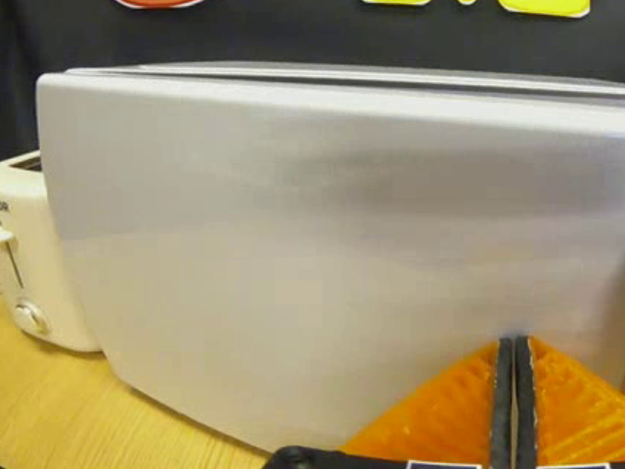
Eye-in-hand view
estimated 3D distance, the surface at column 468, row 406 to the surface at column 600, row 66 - 64.0 cm.
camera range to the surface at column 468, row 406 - 10.9 cm.
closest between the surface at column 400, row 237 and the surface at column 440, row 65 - The surface at column 400, row 237.
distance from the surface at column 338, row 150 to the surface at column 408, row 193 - 2.4 cm.
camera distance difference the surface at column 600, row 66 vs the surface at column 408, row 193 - 40.0 cm.
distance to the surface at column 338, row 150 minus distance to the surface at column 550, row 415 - 3.5 cm.
